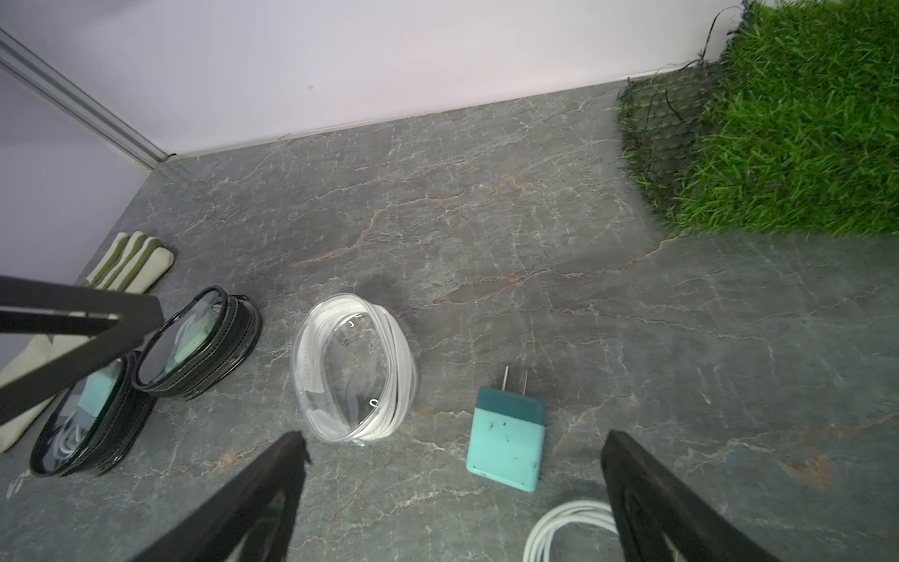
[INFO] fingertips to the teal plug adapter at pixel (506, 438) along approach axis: 6.0 cm.
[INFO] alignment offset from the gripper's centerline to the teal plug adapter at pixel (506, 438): 3.1 cm to the right / 7.2 cm down.
